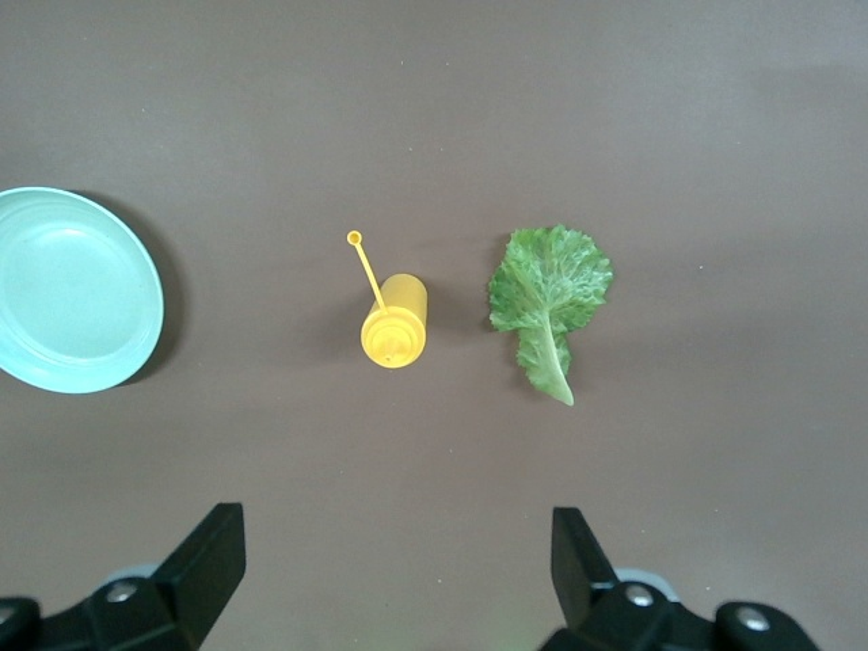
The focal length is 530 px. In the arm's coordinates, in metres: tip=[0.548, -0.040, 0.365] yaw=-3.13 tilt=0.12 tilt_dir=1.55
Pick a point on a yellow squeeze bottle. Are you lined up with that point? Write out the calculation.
Yellow squeeze bottle: pixel (393, 328)
Going straight down, the gripper lands at: (420, 338)
Offset right in the picture ≈ -0.019 m
Offset up in the picture ≈ 0.009 m
Picture right, in the arm's axes = (cos(yaw), sin(yaw)) = (cos(-3.13), sin(-3.13)) = (-1.000, -0.012)
Picture up, in the arm's axes = (-sin(yaw), cos(yaw)) = (0.012, -1.000)
Move = offset right × picture right + offset up × picture up = -0.019 × (-1.000, -0.012) + 0.009 × (0.012, -1.000) = (0.019, -0.009) m
Goal = tip + move = (0.548, -0.040) + (0.019, -0.009) = (0.567, -0.049) m
Length of the move = √(0.019² + (-0.009)²) = 0.021 m
Lined up (within 0.02 m)? 0.021 ≥ 0.02, so no
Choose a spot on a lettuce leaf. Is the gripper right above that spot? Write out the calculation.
Lettuce leaf: pixel (552, 277)
Going straight down, the gripper lands at: (420, 338)
Offset right in the picture ≈ 0.123 m
Offset up in the picture ≈ 0.024 m
Picture right, in the arm's axes = (cos(yaw), sin(yaw)) = (cos(-3.13), sin(-3.13)) = (-1.000, -0.012)
Picture up, in the arm's axes = (-sin(yaw), cos(yaw)) = (0.012, -1.000)
Move = offset right × picture right + offset up × picture up = 0.123 × (-1.000, -0.012) + 0.024 × (0.012, -1.000) = (-0.123, -0.025) m
Goal = tip + move = (0.548, -0.040) + (-0.123, -0.025) = (0.425, -0.065) m
Length of the move = √((-0.123)² + (-0.025)²) = 0.126 m
Lined up (within 0.02 m)? 0.126 ≥ 0.02, so no
